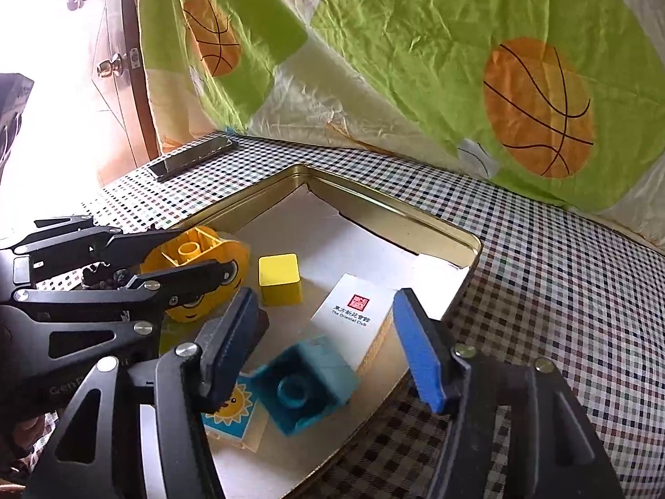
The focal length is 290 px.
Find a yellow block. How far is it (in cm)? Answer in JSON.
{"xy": [278, 271], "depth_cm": 20.1}
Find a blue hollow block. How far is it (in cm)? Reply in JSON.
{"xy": [309, 381], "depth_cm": 11.8}
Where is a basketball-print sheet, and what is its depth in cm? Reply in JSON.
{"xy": [501, 43], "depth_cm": 22.5}
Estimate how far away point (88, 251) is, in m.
0.121
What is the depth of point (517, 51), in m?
0.219
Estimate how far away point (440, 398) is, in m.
0.060
